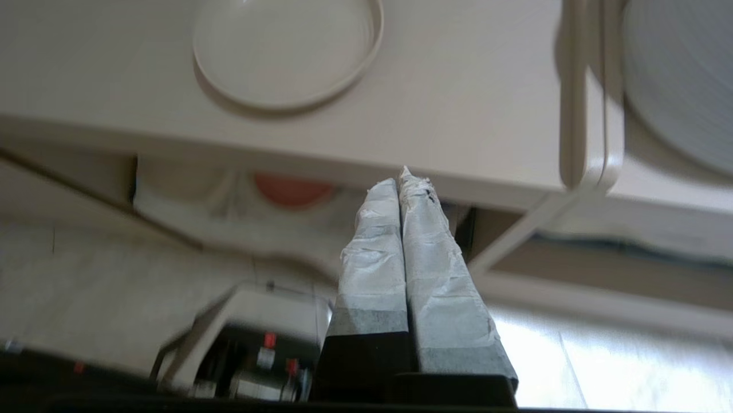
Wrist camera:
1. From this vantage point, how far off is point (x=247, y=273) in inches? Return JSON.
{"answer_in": 40.7}
